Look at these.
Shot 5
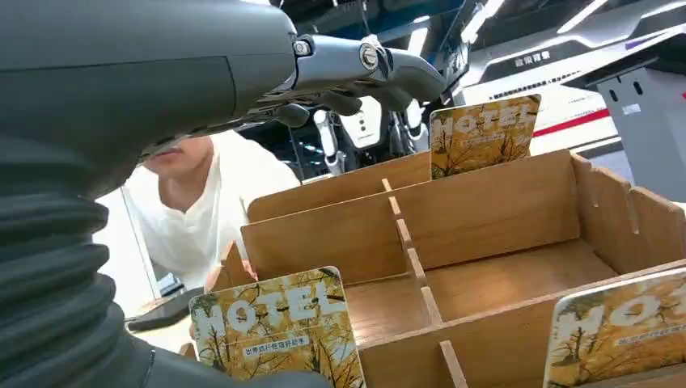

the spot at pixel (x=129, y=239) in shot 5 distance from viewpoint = 575 mm
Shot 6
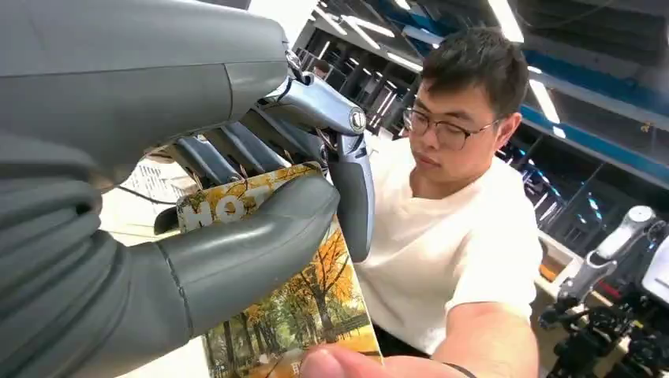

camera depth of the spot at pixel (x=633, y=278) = 1348 mm
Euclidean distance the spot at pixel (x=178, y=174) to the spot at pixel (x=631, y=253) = 1726 mm
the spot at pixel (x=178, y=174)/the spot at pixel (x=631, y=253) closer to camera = the spot at pixel (x=178, y=174)
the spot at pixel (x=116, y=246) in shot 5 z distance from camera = 546 mm
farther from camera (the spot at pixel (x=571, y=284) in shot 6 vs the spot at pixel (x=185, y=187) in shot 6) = the spot at pixel (x=571, y=284) in shot 6
